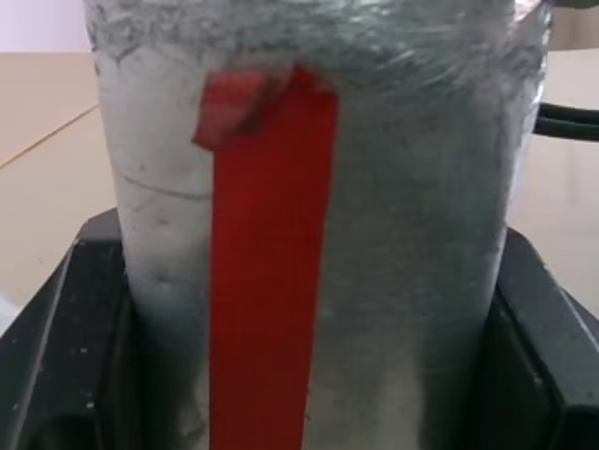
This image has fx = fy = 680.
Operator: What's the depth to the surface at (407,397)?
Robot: Seen from the camera, the surface at (407,397) lies at a depth of 7.0 centimeters.
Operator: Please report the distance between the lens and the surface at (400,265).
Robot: Along the camera's viewing axis, the surface at (400,265) is 6.2 centimeters out.
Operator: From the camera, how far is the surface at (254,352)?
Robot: In camera coordinates, the surface at (254,352) has a depth of 6.4 centimeters.
